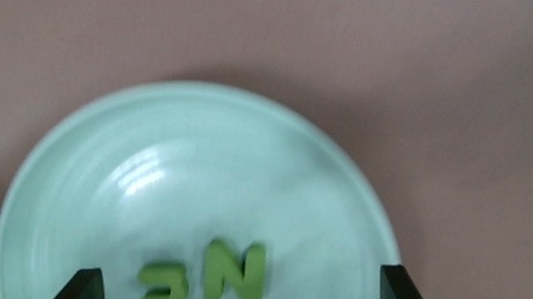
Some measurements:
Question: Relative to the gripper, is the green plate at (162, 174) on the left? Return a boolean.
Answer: True

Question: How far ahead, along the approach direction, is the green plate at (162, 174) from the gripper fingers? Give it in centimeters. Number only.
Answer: 7.7

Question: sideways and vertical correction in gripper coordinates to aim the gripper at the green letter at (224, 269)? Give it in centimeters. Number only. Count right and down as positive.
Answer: (-1.4, 3.4)

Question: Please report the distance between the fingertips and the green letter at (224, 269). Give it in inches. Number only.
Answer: 3.2

